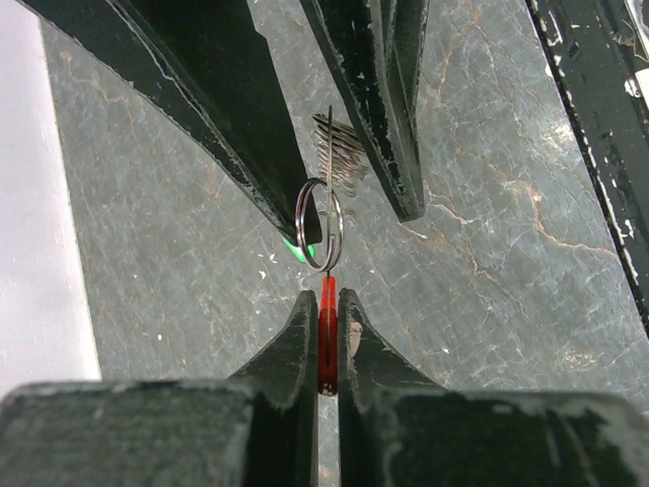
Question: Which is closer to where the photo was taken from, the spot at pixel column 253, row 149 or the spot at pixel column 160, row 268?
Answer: Of the spot at pixel column 253, row 149 and the spot at pixel column 160, row 268, nearest the camera position is the spot at pixel column 253, row 149.

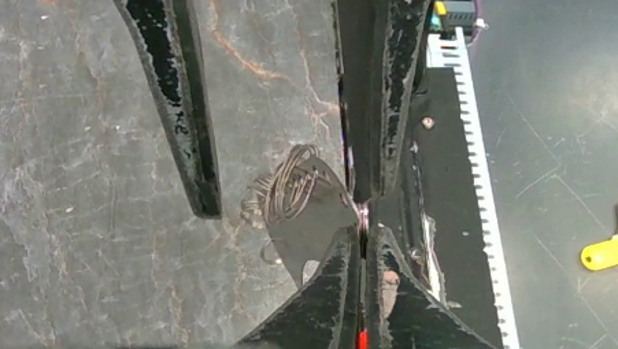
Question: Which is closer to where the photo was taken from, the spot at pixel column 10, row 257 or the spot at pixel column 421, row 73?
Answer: Of the spot at pixel column 10, row 257 and the spot at pixel column 421, row 73, nearest the camera position is the spot at pixel column 10, row 257.

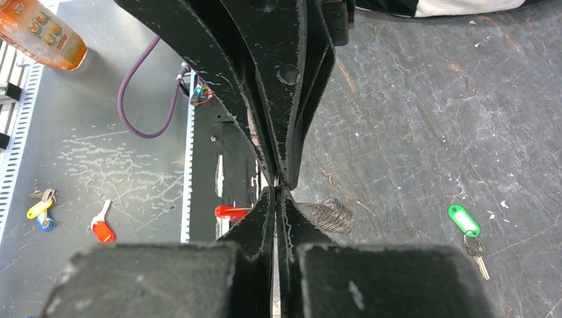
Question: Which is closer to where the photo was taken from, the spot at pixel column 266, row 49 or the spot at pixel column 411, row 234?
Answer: Of the spot at pixel column 266, row 49 and the spot at pixel column 411, row 234, nearest the camera position is the spot at pixel column 266, row 49.

